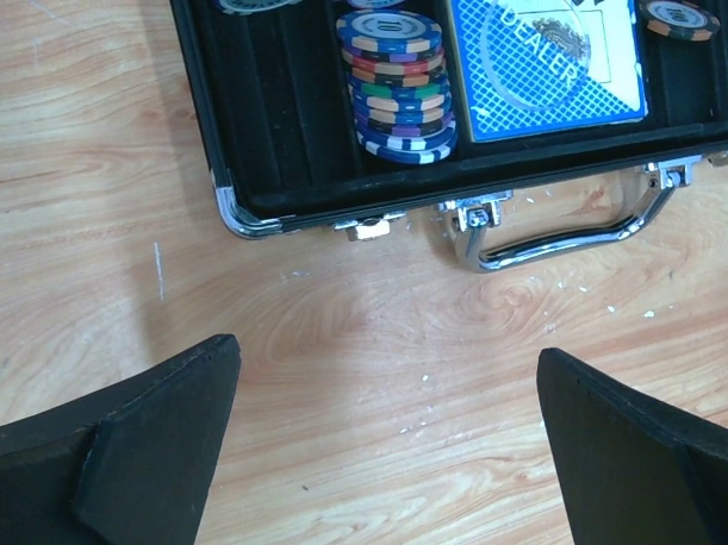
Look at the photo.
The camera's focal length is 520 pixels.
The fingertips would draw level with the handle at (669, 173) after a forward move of 11.5 cm.
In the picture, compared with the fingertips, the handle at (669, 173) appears higher.
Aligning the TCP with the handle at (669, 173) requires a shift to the right.
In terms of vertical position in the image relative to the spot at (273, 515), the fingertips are further up.
